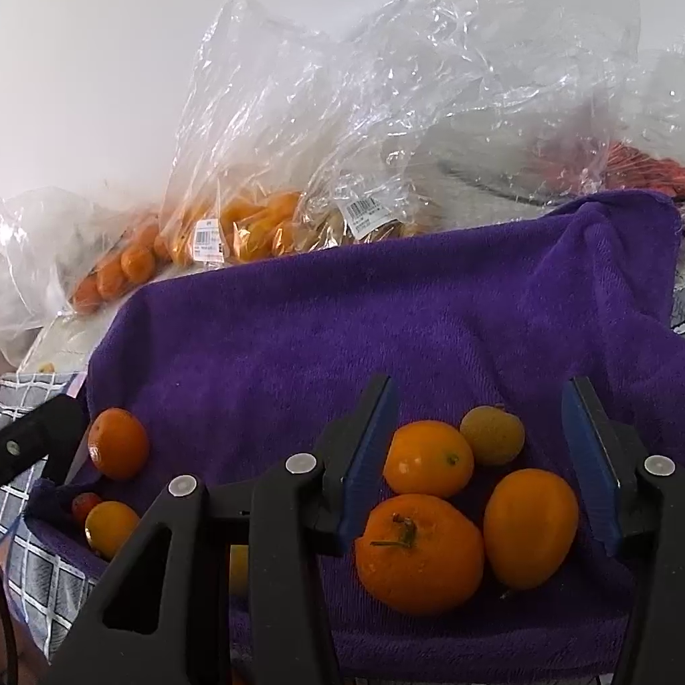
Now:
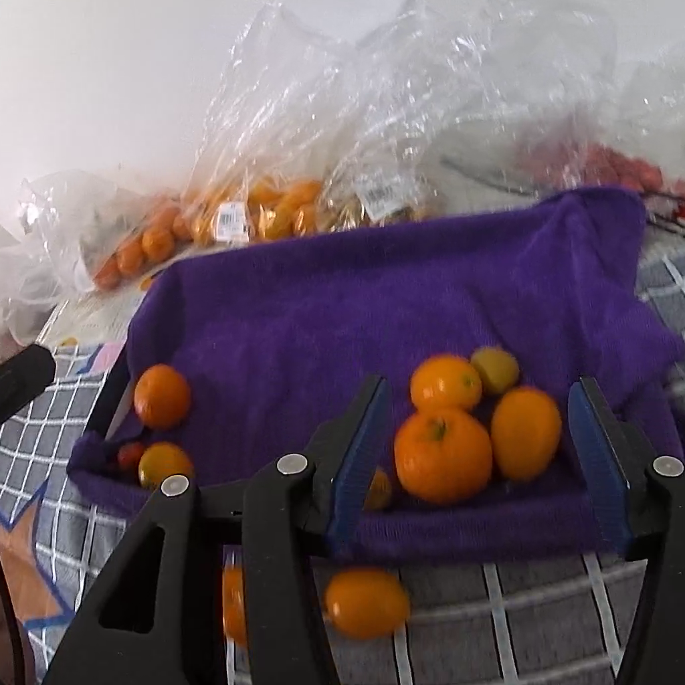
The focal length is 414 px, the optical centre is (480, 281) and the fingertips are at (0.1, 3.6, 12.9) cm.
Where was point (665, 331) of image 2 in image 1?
out of view
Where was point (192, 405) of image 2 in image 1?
[149, 454]
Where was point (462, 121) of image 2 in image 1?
[456, 116]
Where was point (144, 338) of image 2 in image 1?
[106, 372]
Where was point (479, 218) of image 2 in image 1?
[481, 232]
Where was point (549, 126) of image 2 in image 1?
[562, 118]
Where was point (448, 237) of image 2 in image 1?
[443, 256]
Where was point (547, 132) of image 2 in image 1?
[560, 126]
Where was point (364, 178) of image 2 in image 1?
[343, 188]
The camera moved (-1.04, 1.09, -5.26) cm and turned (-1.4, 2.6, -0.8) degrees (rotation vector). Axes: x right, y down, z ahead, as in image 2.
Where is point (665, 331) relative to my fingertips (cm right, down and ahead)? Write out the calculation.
Same point in image 1: out of view, so can't triangulate
Depth: about 17.5 cm
Right of the camera: about 8.5 cm
Down from the camera: about 2.3 cm
From the fingertips = (right, down, depth) - fingertips = (8.5, 2.3, 17.5) - (0.1, 3.6, 12.9) = (8.4, -1.3, 4.6) cm
Between the fingers? no
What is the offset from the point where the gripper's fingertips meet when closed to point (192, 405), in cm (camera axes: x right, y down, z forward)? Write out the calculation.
Same point in image 1: (149, 454)
Lens distortion: too large to triangulate
Depth: about 20.7 cm
Right of the camera: about -18.3 cm
Down from the camera: about 7.9 cm
From the fingertips = (right, down, depth) - fingertips = (-18.3, 7.9, 20.7) - (0.1, 3.6, 12.9) = (-18.4, 4.3, 7.8) cm
Between the fingers? no
